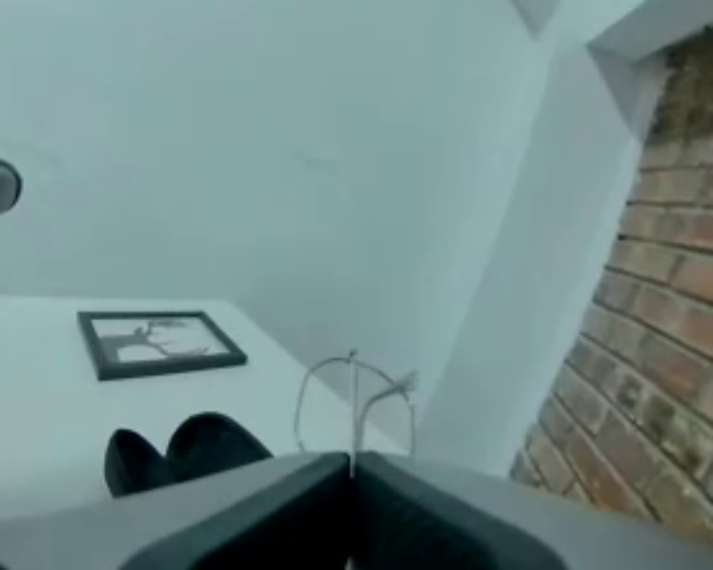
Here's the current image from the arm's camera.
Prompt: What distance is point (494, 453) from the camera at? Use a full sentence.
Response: The range from the camera to point (494, 453) is 707mm.

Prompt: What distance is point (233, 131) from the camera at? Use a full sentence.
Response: The range from the camera to point (233, 131) is 760mm.

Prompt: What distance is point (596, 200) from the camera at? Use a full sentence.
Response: The range from the camera to point (596, 200) is 595mm.

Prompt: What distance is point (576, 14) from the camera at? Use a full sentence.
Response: The range from the camera to point (576, 14) is 533mm.

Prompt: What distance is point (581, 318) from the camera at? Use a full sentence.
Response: The range from the camera to point (581, 318) is 624mm.

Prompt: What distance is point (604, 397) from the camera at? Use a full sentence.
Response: The range from the camera to point (604, 397) is 497mm.

